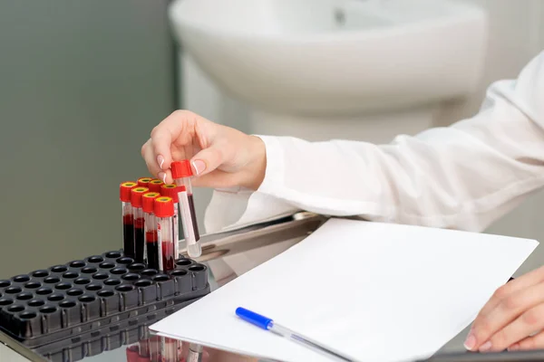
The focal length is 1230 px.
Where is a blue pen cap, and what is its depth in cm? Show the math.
Pixel: (253, 318)
Endpoints: (236, 309), (269, 324)
Apparent size = sqrt((269 - 236)**2 + (324 - 309)**2) = 36 px
True size ~ 2.8 cm
Depth = focal length * true size / apparent size = 1230 * 2.8 / 36 = 95.7 cm
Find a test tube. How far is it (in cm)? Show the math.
Pixel: (187, 206)
Endpoints: (179, 161), (195, 257)
Apparent size = sqrt((195 - 179)**2 + (257 - 161)**2) = 97 px
True size ~ 8.2 cm
Depth = focal length * true size / apparent size = 1230 * 8.2 / 97 = 104.0 cm
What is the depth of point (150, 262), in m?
1.00
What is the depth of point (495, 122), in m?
1.27
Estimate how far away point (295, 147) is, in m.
1.19
